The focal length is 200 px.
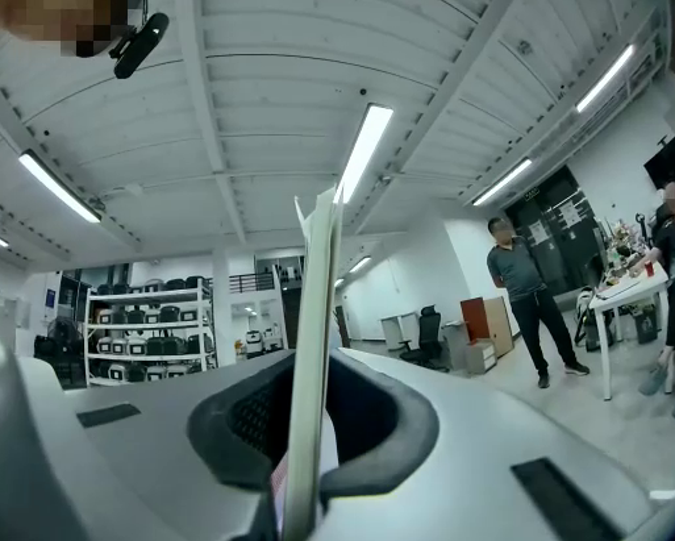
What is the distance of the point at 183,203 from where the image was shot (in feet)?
6.712

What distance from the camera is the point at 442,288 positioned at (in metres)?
3.345

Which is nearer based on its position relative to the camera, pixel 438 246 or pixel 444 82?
pixel 444 82

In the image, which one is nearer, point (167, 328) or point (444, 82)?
point (444, 82)

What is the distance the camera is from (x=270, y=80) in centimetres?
105.9

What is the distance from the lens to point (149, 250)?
2.555 m

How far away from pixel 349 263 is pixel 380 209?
6.939ft

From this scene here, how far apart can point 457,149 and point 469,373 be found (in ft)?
10.282

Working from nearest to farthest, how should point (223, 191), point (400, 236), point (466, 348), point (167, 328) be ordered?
point (223, 191), point (167, 328), point (466, 348), point (400, 236)

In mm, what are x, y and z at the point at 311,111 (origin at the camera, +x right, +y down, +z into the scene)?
(-212, -1394, 1415)

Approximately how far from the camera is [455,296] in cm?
311.1

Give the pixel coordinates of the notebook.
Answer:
(321, 311)

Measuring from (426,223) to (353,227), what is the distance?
4.555 feet

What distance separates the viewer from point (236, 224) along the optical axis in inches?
100.65

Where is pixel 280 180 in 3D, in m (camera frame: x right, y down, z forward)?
(-0.684, -1.088, 2.206)

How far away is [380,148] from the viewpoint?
2.018m

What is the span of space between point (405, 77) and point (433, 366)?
12.567 feet

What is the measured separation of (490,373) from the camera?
2.243 m
